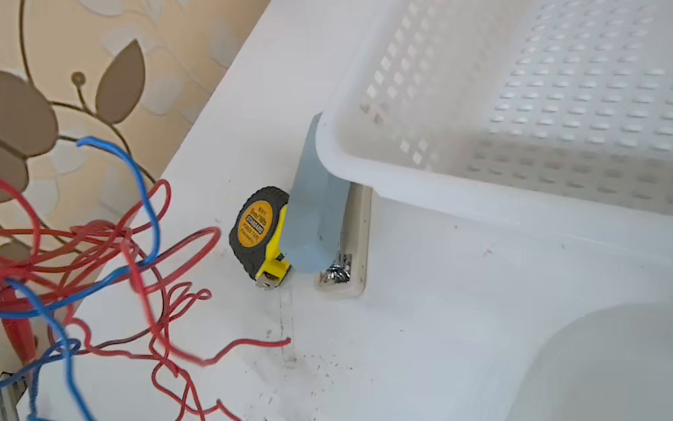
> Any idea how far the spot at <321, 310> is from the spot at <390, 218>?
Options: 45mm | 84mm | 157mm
84mm
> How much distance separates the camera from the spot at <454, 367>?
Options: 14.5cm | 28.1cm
28.1cm
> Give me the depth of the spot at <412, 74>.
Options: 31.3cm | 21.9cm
31.3cm
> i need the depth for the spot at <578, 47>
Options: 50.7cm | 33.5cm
33.5cm
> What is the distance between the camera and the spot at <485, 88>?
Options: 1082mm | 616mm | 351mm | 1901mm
351mm
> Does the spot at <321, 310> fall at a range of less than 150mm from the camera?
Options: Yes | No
No
